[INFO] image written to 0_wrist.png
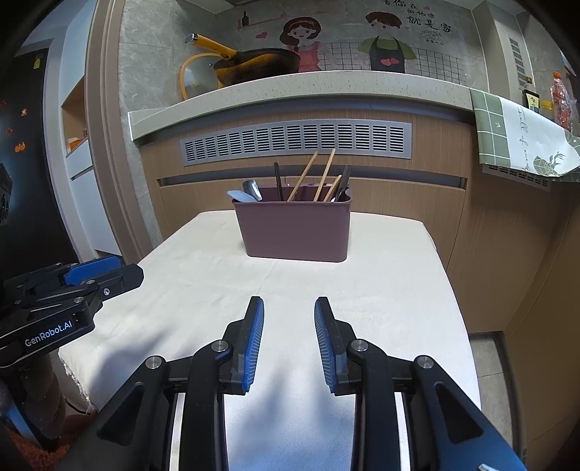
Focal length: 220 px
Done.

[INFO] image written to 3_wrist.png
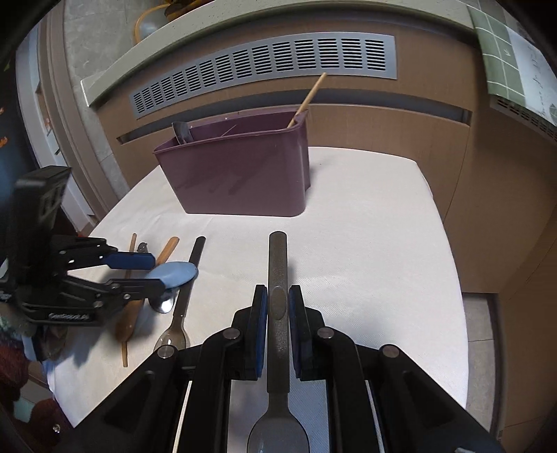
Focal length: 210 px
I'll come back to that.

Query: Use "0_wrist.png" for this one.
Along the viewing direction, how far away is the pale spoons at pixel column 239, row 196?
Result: Roughly 341 mm
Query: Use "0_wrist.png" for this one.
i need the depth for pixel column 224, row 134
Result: Roughly 493 mm
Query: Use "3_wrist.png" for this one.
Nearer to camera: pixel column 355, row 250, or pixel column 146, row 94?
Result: Pixel column 355, row 250
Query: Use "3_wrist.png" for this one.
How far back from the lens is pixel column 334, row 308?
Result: Roughly 162 mm
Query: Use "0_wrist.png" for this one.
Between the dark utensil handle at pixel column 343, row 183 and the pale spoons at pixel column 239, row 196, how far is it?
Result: Roughly 170 mm
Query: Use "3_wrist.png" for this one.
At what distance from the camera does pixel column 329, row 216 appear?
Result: Roughly 239 mm
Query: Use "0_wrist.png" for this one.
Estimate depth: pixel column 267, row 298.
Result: Roughly 300 mm
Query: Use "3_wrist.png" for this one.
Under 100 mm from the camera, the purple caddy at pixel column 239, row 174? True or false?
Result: False
